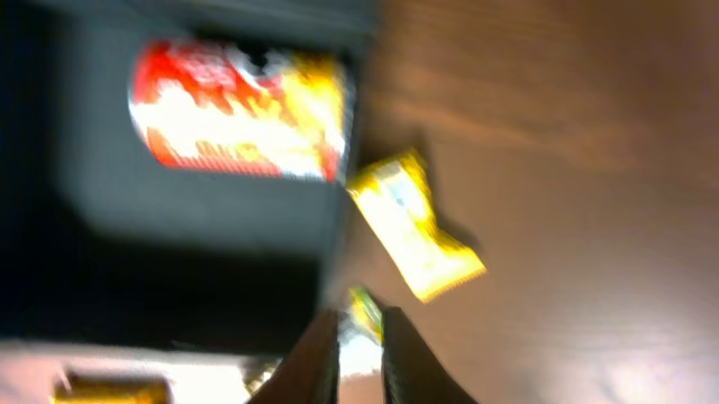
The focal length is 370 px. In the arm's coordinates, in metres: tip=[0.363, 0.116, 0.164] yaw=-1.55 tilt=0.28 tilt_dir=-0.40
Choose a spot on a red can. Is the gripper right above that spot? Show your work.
Red can: pixel (233, 116)
Where the gripper would land: (329, 207)
Gap right in the picture ≈ -0.051 m
Gap up in the picture ≈ 0.061 m
Picture right, in the arm's axes = (cos(yaw), sin(yaw)) = (cos(-1.55), sin(-1.55)) = (0.021, -1.000)
Picture up, in the arm's axes = (-sin(yaw), cos(yaw)) = (1.000, 0.021)
Move = gap right × picture right + gap up × picture up = -0.051 × (0.021, -1.000) + 0.061 × (1.000, 0.021) = (0.060, 0.052) m
Target = tip + move = (0.363, 0.116) + (0.060, 0.052) = (0.423, 0.168) m
Length of the move = √(0.060² + 0.052²) = 0.079 m
Lined up (within 0.02 m)? 0.079 ≥ 0.02, so no
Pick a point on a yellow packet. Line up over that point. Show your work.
Yellow packet: pixel (438, 263)
Where the gripper would land: (329, 207)
Gap right in the picture ≈ 0.078 m
Gap up in the picture ≈ -0.039 m
Picture right, in the arm's axes = (cos(yaw), sin(yaw)) = (cos(-1.55), sin(-1.55)) = (0.021, -1.000)
Picture up, in the arm's axes = (-sin(yaw), cos(yaw)) = (1.000, 0.021)
Move = gap right × picture right + gap up × picture up = 0.078 × (0.021, -1.000) + (-0.039) × (1.000, 0.021) = (-0.037, -0.079) m
Target = tip + move = (0.363, 0.116) + (-0.037, -0.079) = (0.326, 0.037) m
Length of the move = √((-0.037)² + (-0.079)²) = 0.087 m
Lined up already (within 0.02 m)? 0.087 ≥ 0.02, so no
